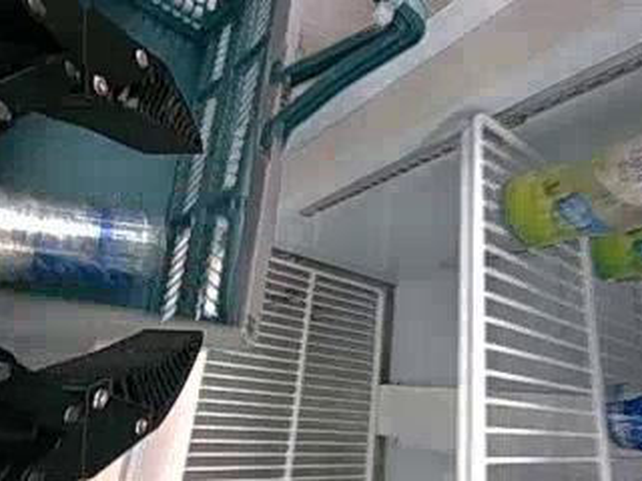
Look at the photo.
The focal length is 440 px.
The spot at pixel (87, 73) is at a depth of 121 millimetres.
The spot at pixel (83, 443) is at a depth of 122 millimetres.
The spot at pixel (480, 209) is at a depth of 291 millimetres.
The spot at pixel (400, 249) is at a depth of 624 millimetres.
The spot at pixel (492, 121) is at a depth of 328 millimetres.
The spot at pixel (231, 401) is at a depth of 597 millimetres.
In this image, the depth of the spot at pixel (432, 283) is roughly 736 millimetres.
The spot at pixel (231, 401) and the spot at pixel (87, 73) sit about 547 millimetres from each other.
